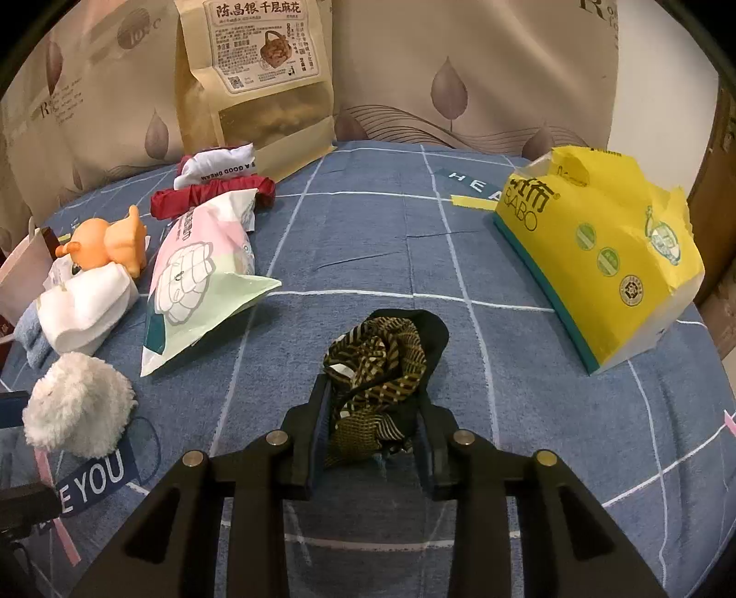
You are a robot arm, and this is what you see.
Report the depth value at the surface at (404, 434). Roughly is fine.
9 cm.
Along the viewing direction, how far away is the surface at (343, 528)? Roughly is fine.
8 cm.
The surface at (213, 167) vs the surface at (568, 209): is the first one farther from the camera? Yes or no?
Yes.
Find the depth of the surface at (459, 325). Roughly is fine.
15 cm.
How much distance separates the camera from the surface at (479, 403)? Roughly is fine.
12 cm.
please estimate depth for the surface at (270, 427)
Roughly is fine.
11 cm.
